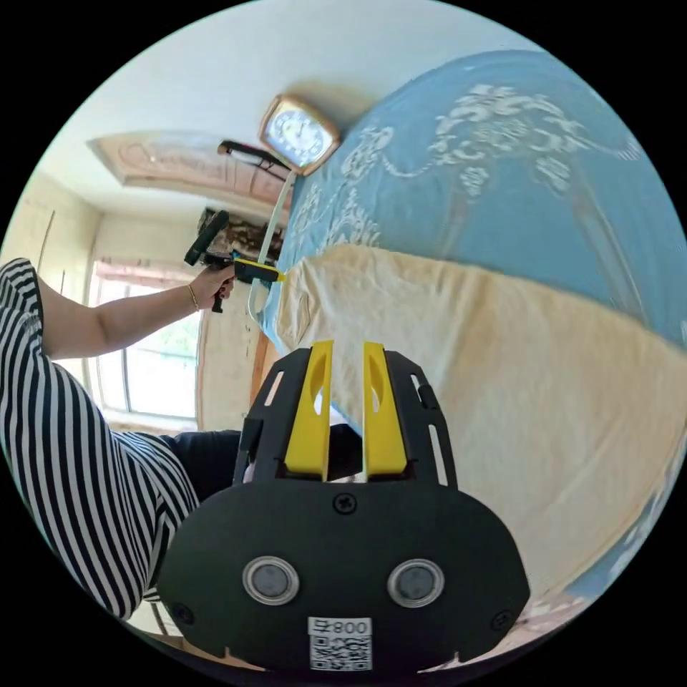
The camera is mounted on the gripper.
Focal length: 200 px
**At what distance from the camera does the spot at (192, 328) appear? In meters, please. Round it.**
Around 2.33 m.

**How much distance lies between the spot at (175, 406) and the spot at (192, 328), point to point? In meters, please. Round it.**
Roughly 1.34 m in a straight line.

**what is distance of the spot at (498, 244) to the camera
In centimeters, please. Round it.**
Somewhere near 14 cm.

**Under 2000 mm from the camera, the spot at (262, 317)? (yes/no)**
yes

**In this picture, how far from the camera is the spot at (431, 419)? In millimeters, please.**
Approximately 74 mm.

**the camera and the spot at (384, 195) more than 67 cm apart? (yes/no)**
no

